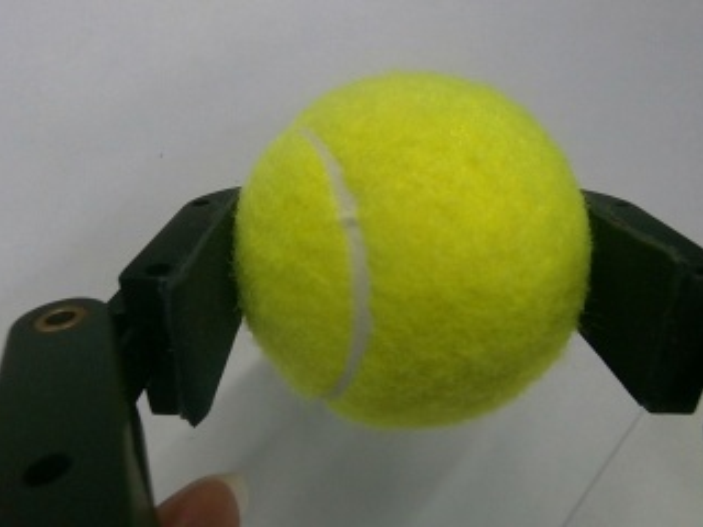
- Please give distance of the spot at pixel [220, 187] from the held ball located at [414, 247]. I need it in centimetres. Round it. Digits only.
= 13
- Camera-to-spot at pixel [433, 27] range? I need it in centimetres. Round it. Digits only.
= 22
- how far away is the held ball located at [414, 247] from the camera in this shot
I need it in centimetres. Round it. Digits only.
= 6
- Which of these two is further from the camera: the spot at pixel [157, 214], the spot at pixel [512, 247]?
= spot at pixel [157, 214]
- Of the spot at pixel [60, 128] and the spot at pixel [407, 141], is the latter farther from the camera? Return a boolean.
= false
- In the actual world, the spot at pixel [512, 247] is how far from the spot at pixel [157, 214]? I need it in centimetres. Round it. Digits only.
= 14
